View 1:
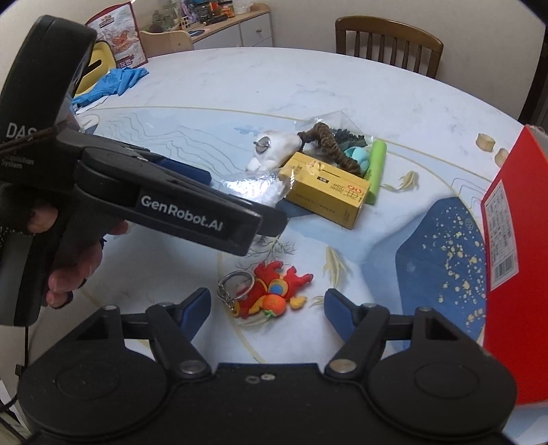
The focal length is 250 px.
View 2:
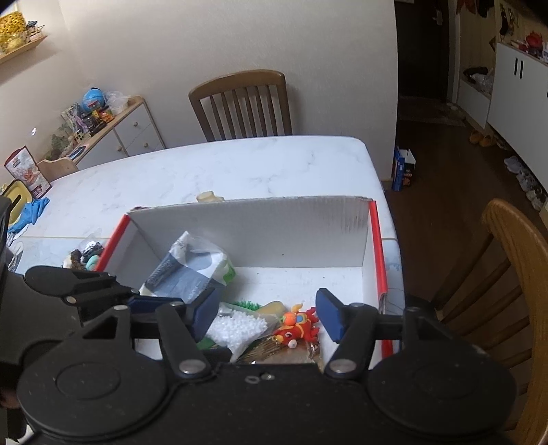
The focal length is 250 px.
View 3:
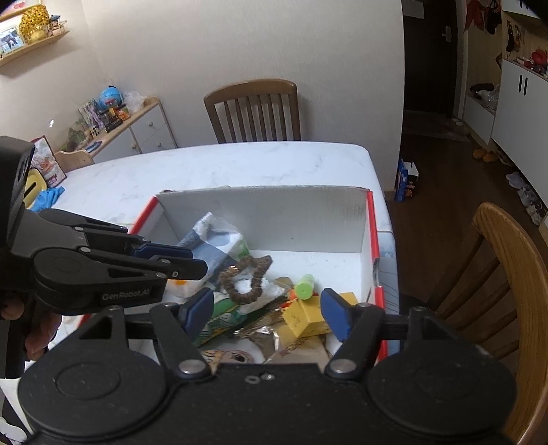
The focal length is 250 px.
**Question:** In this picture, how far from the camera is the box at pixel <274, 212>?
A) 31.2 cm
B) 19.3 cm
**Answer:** A

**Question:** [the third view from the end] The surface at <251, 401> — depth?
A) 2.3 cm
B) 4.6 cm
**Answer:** B

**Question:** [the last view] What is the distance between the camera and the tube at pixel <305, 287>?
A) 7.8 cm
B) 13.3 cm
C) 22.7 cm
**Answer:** C

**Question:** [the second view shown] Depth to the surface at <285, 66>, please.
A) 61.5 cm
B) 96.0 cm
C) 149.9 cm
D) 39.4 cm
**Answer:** B

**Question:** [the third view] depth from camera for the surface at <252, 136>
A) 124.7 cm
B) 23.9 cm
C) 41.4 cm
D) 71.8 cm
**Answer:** A

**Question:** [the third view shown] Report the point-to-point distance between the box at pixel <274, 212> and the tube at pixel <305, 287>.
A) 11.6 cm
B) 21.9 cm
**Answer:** A

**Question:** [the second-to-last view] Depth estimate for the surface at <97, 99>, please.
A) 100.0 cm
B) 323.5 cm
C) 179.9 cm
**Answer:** A

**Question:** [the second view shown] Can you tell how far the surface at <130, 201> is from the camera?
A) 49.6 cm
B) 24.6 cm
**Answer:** A

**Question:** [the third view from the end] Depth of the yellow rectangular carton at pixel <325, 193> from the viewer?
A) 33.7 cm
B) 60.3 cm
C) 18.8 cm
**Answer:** C

